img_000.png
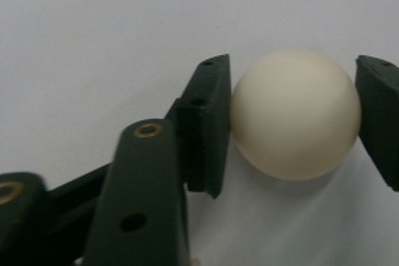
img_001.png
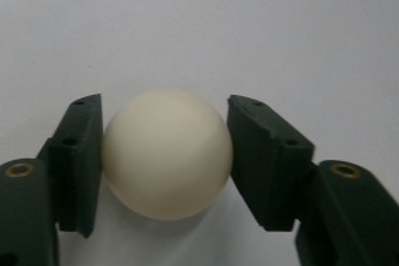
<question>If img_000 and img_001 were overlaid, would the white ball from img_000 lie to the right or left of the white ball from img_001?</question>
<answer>right</answer>
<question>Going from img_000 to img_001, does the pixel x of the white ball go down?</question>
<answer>yes</answer>
